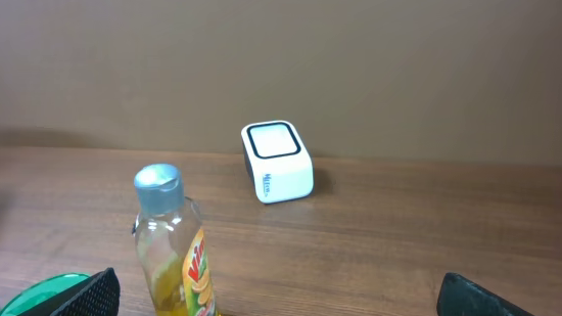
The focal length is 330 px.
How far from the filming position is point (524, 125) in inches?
21.13

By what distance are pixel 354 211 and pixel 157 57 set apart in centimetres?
44.8

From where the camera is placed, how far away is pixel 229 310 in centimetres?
31.6

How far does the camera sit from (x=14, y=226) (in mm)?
467

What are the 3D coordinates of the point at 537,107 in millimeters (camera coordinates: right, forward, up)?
(404, 521, 79)

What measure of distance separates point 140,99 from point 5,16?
0.302 m

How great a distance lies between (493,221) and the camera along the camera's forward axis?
42.7 cm

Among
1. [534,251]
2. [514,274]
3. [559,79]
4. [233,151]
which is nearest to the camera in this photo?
[514,274]

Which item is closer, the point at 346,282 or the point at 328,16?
the point at 346,282

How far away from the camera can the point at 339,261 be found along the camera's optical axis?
0.374 m

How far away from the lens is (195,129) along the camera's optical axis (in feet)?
2.187

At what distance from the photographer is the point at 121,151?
0.711 metres

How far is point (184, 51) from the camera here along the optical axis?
0.600 m

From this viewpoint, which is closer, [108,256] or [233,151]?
[108,256]

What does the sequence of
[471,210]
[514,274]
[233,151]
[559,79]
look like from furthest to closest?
[233,151] → [559,79] → [471,210] → [514,274]

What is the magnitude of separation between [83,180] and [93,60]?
0.776 feet

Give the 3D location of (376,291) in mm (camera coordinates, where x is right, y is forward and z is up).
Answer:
(96, 331, -135)

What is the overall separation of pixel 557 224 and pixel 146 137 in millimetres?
706

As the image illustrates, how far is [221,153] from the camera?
671 millimetres

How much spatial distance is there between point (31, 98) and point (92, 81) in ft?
0.570

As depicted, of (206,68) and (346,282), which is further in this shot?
(206,68)

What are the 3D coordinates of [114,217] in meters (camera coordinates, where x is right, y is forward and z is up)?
(-0.243, 0.478, -0.087)

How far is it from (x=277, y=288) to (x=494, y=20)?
481 millimetres
